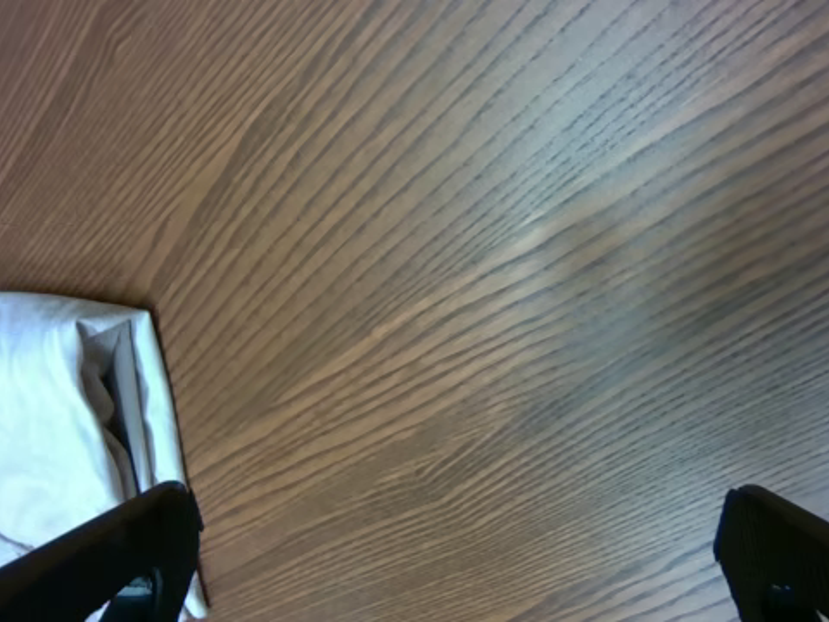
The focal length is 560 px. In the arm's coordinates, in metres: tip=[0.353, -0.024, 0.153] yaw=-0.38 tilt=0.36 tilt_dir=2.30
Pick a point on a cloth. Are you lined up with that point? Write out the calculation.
Cloth: pixel (23, 469)
Where the gripper would land: (578, 295)
Offset right in the image ≈ -0.358 m
Offset up in the image ≈ -0.149 m
Image right, in the arm's axes = (cos(yaw), sin(yaw)) = (cos(-0.38), sin(-0.38)) = (0.929, -0.371)
Image up, in the arm's axes = (-sin(yaw), cos(yaw)) = (0.371, 0.929)
Move = offset right × image right + offset up × image up = -0.358 × (0.929, -0.371) + (-0.149) × (0.371, 0.929) = (-0.388, -0.006) m
Goal = tip + move = (0.353, -0.024) + (-0.388, -0.006) = (-0.035, -0.030) m
Length of the move = √((-0.388)² + (-0.006)²) = 0.388 m
Lined up (within 0.02 m)? 0.388 ≥ 0.02, so no
